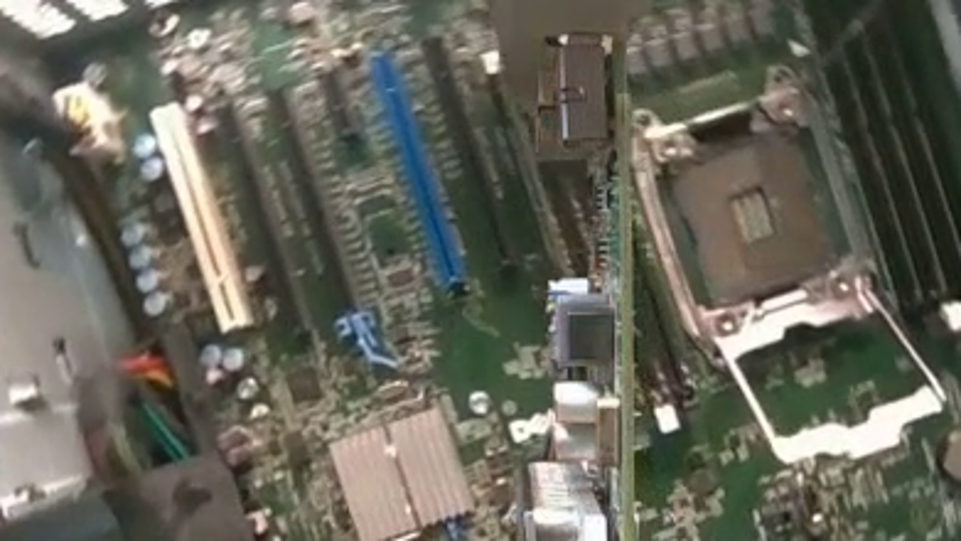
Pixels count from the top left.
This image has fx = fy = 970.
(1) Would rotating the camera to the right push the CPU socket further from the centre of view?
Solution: No
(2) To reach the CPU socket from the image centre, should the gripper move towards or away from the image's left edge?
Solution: Away from
